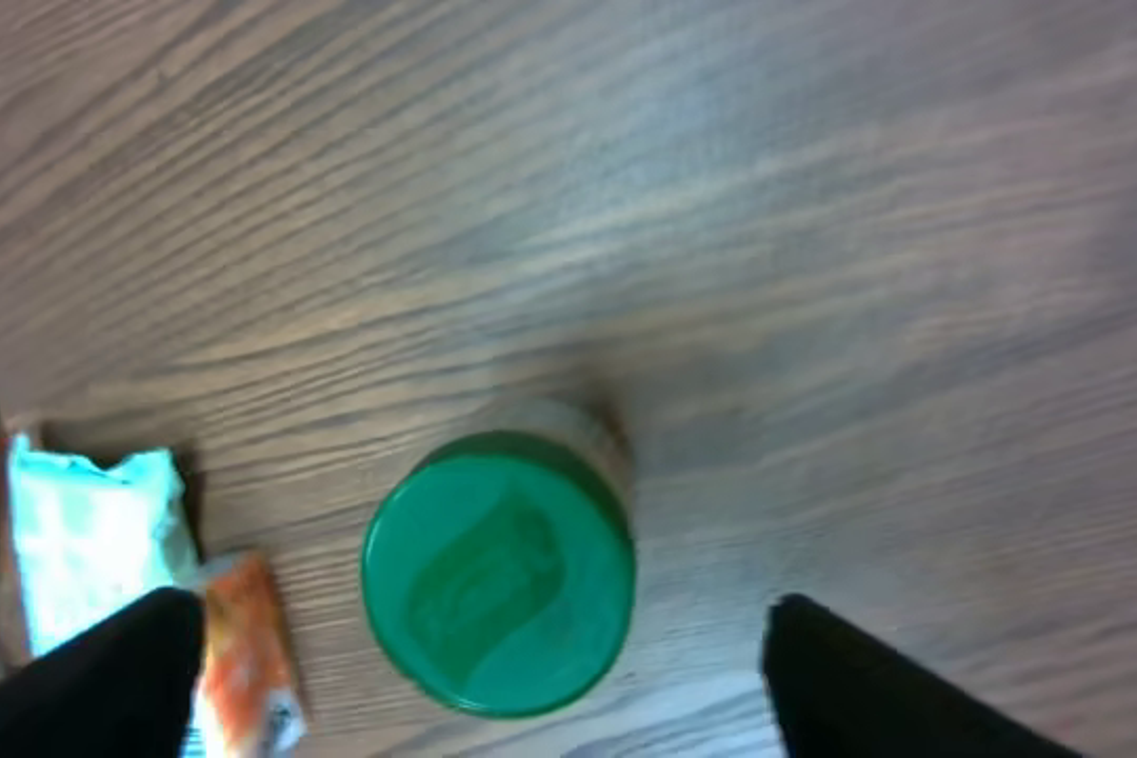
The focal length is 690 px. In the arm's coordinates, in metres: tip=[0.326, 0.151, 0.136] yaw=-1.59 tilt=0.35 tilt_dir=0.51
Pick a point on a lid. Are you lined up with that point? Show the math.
Lid: at (497, 573)
Going straight down, the gripper lands at: (524, 529)
Offset right in the image ≈ -0.005 m
Offset up in the image ≈ -0.009 m
Image right, in the arm's axes = (cos(yaw), sin(yaw)) = (cos(-1.59), sin(-1.59)) = (-0.019, -1.000)
Image up, in the arm's axes = (-sin(yaw), cos(yaw)) = (1.000, -0.019)
Move = offset right × image right + offset up × image up = -0.005 × (-0.019, -1.000) + (-0.009) × (1.000, -0.019) = (-0.009, 0.005) m
New position = tip + move = (0.326, 0.151) + (-0.009, 0.005) = (0.317, 0.156) m
Distance to move = √((-0.009)² + 0.005²) = 0.010 m
Lined up (within 0.02 m)? 0.010 < 0.02, so yes
